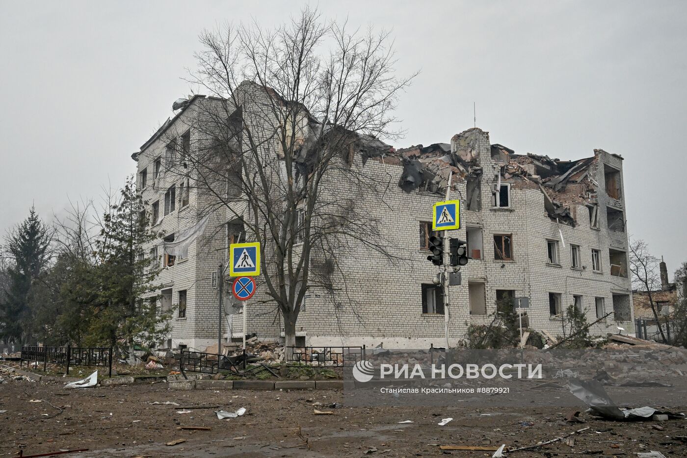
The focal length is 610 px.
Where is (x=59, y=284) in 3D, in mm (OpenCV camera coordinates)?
(-16190, 3162, 34875)

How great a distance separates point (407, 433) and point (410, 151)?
25265 mm

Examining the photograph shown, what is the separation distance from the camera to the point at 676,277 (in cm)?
4069

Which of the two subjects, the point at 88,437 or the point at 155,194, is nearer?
the point at 88,437

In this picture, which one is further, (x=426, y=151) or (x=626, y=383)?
(x=426, y=151)

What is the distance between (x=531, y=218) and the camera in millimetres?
30734

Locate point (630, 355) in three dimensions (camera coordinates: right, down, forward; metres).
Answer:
(10.13, 4.46, 21.56)

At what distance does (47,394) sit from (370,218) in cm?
1330

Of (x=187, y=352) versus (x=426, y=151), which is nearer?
(x=187, y=352)

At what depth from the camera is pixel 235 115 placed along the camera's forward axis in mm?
21406

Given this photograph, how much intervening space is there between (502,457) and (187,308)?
24.5 metres

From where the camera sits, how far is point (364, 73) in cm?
2102

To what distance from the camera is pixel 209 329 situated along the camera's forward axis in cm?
2872

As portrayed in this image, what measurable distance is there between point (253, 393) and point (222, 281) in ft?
31.4

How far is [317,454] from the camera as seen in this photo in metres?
6.77

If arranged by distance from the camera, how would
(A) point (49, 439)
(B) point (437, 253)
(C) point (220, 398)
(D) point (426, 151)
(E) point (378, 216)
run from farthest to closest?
(D) point (426, 151), (E) point (378, 216), (B) point (437, 253), (C) point (220, 398), (A) point (49, 439)

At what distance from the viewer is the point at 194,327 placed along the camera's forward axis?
2831 cm

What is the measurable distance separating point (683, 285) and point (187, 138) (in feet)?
94.5

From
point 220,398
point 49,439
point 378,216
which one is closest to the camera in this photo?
point 49,439

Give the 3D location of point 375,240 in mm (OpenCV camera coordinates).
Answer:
(1201, 447, 23203)

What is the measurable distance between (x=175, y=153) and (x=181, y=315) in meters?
11.7

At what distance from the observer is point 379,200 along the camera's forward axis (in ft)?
89.7

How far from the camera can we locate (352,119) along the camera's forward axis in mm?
20734
